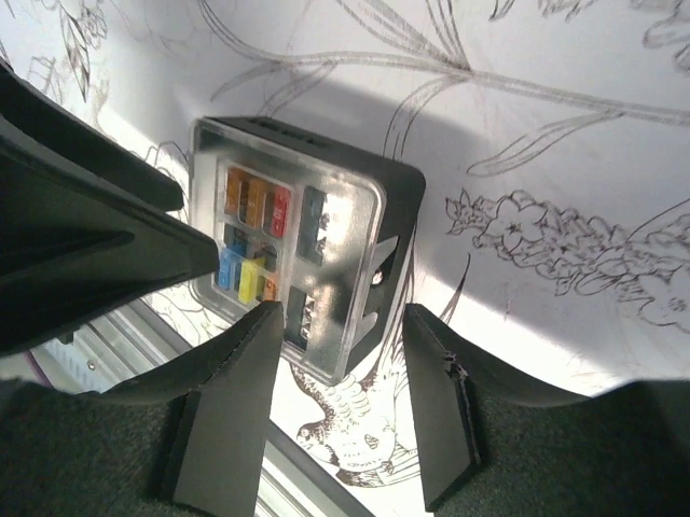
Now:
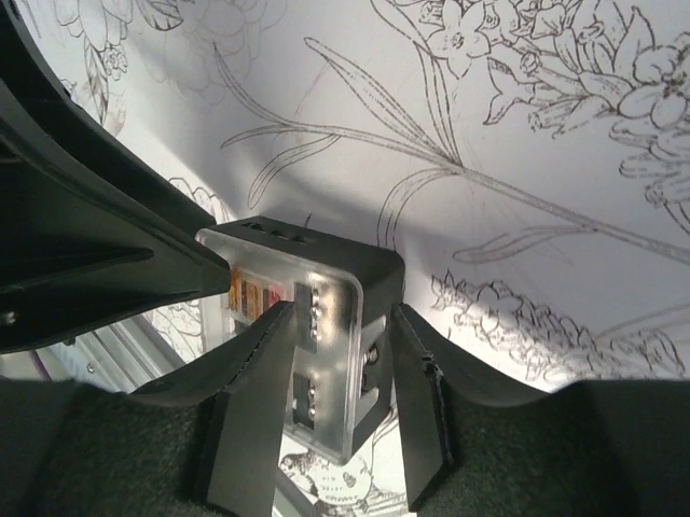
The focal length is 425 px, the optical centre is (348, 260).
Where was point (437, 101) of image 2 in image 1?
[438, 3]
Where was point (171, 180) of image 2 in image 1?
[161, 146]
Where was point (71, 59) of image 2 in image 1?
[48, 34]
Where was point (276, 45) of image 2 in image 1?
out of view
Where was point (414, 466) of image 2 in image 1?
on the gripper
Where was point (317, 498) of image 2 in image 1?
[338, 467]
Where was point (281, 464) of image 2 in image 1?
[298, 437]
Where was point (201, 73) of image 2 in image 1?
[184, 23]
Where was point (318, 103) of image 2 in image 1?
[311, 31]
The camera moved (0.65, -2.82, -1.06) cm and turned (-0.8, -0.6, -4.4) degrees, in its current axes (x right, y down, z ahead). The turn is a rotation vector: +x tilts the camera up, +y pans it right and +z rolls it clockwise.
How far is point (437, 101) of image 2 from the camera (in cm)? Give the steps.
Match in image 1: (438, 3)
Lens distortion: small
Corrected for the turn = (438, 3) rotated by (0.8, 0.6, 4.4) degrees = (463, 2)
Parallax in y = 2 - 101 = -99 px
Pixels from centre = 2 - 260 = -258 px
Depth = (focal length * move down - pixels from centre * move ahead) / parallax = (425 * (-2.82) - (-258) * (-1.06)) / (-99) = (-1198.5 - 273.48) / (-99) = -1471.98 / (-99) = 14.9 cm
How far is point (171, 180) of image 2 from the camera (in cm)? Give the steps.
Match in image 1: (161, 146)
Lens distortion: small
Corrected for the turn = (161, 146) rotated by (0.8, 0.6, 4.4) degrees = (175, 126)
Parallax in y = 126 - 180 = -54 px
Pixels from centre = 126 - 260 = -134 px
Depth = (focal length * move down - pixels from centre * move ahead) / parallax = (425 * (-2.82) - (-134) * (-1.06)) / (-54) = (-1198.5 - 142.04) / (-54) = -1340.54 / (-54) = 24.8 cm
